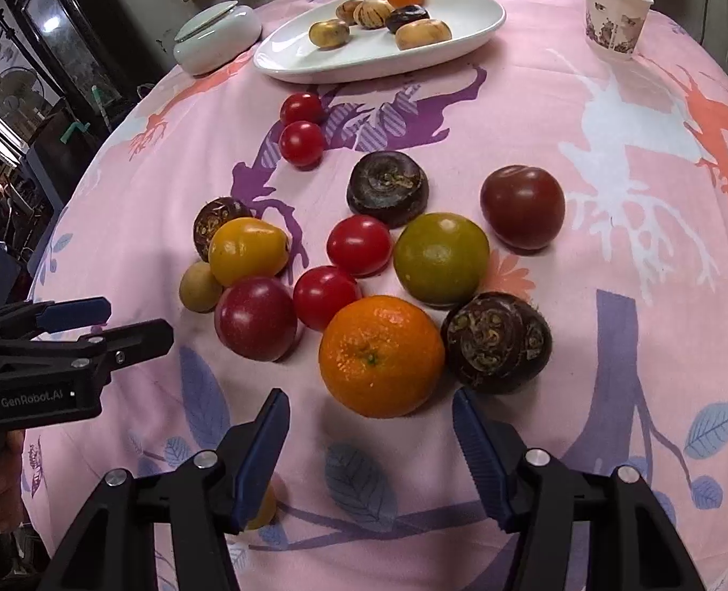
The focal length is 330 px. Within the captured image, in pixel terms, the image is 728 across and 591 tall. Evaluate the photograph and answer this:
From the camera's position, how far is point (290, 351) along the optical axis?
156 millimetres

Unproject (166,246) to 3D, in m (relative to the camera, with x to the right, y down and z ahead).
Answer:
(-0.151, -0.039, 0.218)

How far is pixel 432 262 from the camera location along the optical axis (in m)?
0.12

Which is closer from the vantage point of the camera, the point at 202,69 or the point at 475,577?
the point at 475,577

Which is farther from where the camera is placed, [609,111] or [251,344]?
[609,111]

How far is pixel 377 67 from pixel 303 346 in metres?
0.20

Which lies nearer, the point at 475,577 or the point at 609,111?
the point at 475,577

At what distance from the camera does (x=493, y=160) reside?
169mm

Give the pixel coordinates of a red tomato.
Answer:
(325, 297)

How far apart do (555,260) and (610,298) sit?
34mm

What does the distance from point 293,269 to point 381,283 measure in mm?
50

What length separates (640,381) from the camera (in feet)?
0.34

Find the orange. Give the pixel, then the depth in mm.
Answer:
(381, 356), 105 mm

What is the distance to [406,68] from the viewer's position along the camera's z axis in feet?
0.67

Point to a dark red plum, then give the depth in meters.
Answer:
[255, 318], 0.132 meters

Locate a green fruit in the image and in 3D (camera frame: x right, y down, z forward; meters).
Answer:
(442,259), at (0.029, -0.014, 0.122)

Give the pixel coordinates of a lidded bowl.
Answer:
(216, 33)

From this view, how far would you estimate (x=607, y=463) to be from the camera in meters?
0.10

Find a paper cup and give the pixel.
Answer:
[616,17]

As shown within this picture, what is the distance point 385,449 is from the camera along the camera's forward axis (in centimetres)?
12.7

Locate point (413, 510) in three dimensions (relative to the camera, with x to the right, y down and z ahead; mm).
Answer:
(20, 88, 114)

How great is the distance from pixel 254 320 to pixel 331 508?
8.8 centimetres

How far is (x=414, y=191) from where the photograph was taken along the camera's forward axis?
155 millimetres
